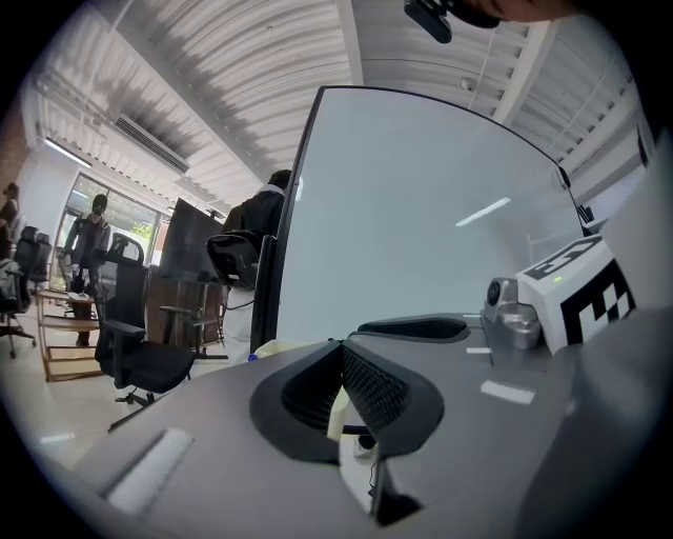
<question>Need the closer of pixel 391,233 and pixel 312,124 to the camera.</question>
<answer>pixel 391,233</answer>
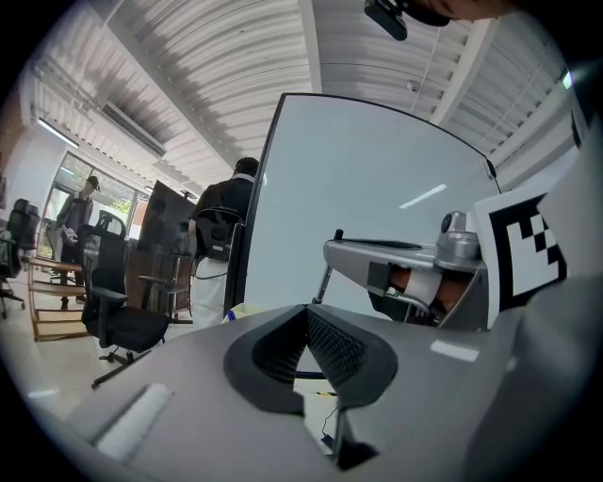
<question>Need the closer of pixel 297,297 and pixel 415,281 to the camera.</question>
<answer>pixel 415,281</answer>
